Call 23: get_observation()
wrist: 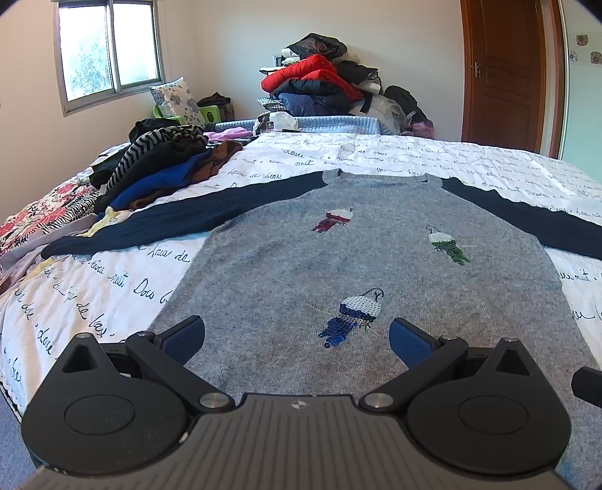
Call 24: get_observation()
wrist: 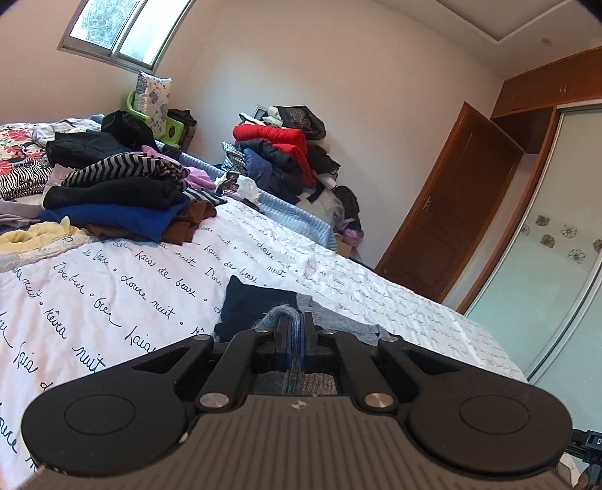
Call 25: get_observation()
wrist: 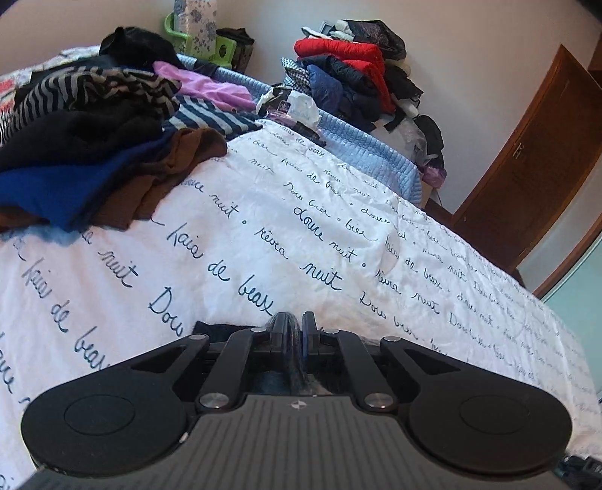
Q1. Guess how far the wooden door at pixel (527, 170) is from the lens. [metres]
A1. 1.687 meters

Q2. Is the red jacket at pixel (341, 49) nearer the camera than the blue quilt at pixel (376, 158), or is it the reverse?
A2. the blue quilt

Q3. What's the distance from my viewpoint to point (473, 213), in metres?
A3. 2.085 meters

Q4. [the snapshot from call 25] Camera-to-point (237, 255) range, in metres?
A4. 0.258 meters

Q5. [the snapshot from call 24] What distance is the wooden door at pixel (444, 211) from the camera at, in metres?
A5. 2.508 meters

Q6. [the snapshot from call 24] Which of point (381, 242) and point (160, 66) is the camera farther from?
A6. point (381, 242)

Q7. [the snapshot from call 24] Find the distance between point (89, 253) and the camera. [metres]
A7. 0.337 meters

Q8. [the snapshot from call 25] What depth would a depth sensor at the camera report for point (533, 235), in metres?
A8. 1.944 meters

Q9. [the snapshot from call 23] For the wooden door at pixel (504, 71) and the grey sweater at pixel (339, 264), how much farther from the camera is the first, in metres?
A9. 1.294 meters

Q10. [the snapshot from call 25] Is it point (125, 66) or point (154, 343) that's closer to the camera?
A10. point (154, 343)

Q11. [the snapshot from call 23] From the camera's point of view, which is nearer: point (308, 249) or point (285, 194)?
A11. point (308, 249)

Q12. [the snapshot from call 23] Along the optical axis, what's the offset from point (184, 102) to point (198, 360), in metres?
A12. -1.813 meters

